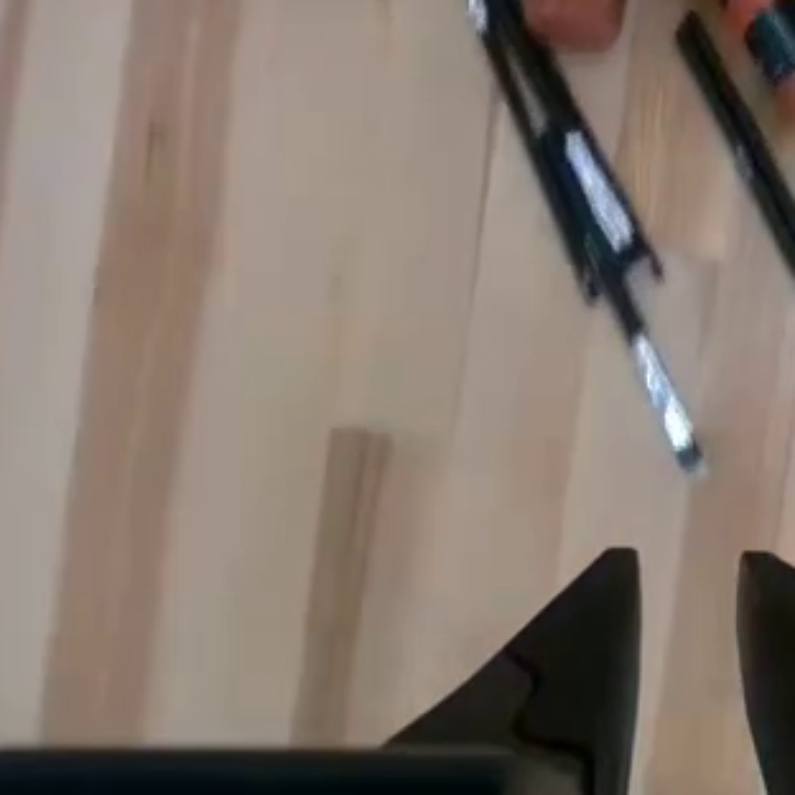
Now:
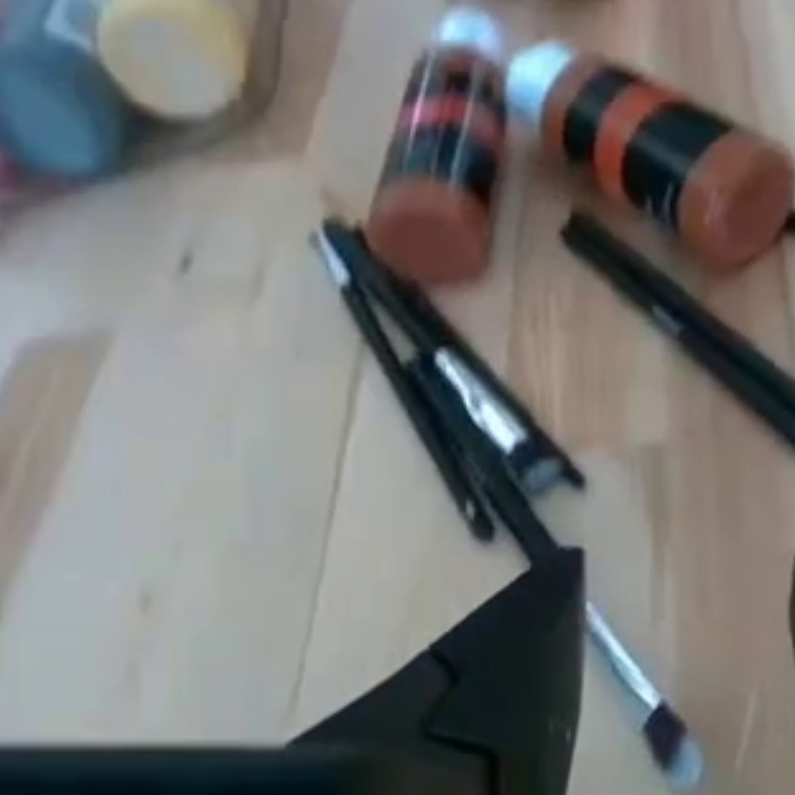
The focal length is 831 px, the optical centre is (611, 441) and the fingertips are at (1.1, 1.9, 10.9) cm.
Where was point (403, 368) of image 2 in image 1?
[536, 133]
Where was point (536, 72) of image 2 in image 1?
out of view
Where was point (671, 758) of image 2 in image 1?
[691, 467]
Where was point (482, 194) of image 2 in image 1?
out of view
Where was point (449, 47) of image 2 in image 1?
out of view
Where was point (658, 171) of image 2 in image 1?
[776, 45]
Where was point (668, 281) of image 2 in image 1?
[752, 119]
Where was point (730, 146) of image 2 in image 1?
out of view
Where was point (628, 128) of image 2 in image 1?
out of view
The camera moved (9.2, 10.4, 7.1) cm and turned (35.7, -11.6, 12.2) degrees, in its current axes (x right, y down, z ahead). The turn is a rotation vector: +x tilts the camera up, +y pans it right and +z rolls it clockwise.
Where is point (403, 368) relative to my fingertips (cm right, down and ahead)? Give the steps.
In image 1: (536, 133)
Lens distortion: small
Without the rotation = (536, 133) rotated by (-35.7, 11.6, -12.2) degrees = (703, 671)
Disparity in y = 671 - 368 = 303 px
Pixels from centre = 671 - 441 = 230 px
Depth = (focal length × move down - pixels from centre × move ahead) / disparity = (831 × 10.4 - 230 × 7.1) / 303 = (8642.4 - 1633) / 303 = 7009.4 / 303 = 23.1 cm
Right of the camera = (x - centre x) × depth / focal length = (403 - 611) × 23.1 / 831 = -5.8 cm
Down from the camera = (y - centre y) × depth / focal length = (368 - 441) × 23.1 / 831 = -2.0 cm
Offset = (right, down, depth) - fingertips = (-5.8, -2.0, 23.1) - (1.1, 1.9, 10.9) = (-6.9, -3.9, 12.2) cm
Between the fingers? no
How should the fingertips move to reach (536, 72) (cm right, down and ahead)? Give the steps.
In image 1: out of view, so can't triangulate
Depth ≈ 25.3 cm
Right of the camera = (x - centre x) × depth / focal length = (536 - 611) × 25.3 / 831 = -2.3 cm
Down from the camera = (y - centre y) × depth / focal length = (72 - 441) × 25.3 / 831 = -11.2 cm
Offset = (right, down, depth) - fingertips = (-2.3, -11.2, 25.3) - (1.1, 1.9, 10.9) = (-3.4, -13.1, 14.4) cm
Between the fingers? no
